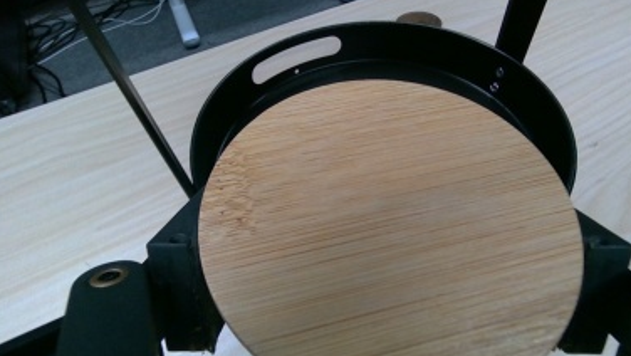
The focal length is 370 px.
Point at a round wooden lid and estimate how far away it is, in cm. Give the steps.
Location: (390, 235)
Opposite edges: (200, 229), (579, 233)
Size in pixels = sqrt((579 - 200)^2 + (233 - 229)^2) = 379 px
Real size: about 7.4 cm
Depth = focal length * real size / size in pixels = 370 * 7.4 / 379 = 7.2 cm
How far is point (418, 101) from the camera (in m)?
0.085
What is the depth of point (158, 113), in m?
0.329
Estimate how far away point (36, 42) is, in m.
1.666
